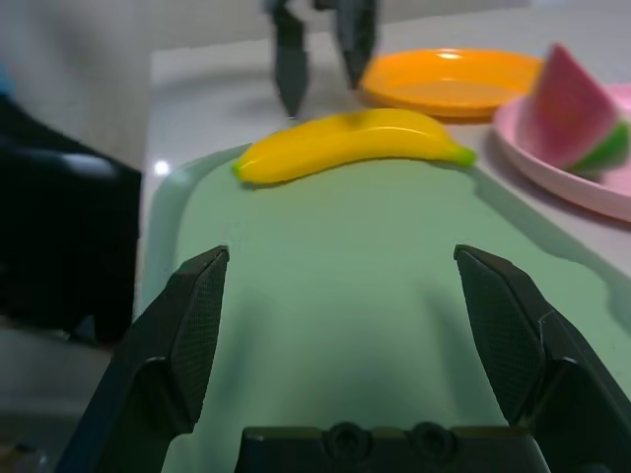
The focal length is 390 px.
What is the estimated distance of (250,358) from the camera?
145 mm

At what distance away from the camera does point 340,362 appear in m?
0.143

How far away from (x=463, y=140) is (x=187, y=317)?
26.6 cm

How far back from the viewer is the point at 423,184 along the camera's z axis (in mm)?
245

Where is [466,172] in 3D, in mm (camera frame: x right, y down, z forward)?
(102, -41, 252)

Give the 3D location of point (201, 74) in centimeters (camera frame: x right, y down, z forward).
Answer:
(-14.1, -21.2, 50.5)

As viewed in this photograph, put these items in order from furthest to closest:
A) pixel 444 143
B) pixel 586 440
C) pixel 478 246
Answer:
pixel 444 143
pixel 478 246
pixel 586 440

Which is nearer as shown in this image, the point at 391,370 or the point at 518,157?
the point at 391,370

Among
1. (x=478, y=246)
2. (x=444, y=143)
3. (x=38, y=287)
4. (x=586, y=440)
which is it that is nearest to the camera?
(x=586, y=440)

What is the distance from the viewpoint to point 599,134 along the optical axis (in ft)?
0.647

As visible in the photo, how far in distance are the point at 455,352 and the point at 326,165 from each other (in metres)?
0.154

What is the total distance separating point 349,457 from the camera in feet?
0.201

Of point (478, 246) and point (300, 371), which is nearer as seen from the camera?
point (300, 371)

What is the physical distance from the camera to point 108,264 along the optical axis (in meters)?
0.596

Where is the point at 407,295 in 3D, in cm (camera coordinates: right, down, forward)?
(4.3, 2.6, 17.0)

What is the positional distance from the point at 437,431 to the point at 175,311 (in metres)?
0.060

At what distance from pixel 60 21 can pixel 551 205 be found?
105.4 centimetres

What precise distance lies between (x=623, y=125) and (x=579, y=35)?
49.2cm

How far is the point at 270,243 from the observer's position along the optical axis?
0.654 ft

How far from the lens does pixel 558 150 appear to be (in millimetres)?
226

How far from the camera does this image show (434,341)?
149 mm

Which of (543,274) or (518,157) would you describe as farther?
(518,157)

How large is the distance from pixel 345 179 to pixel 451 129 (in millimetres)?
117
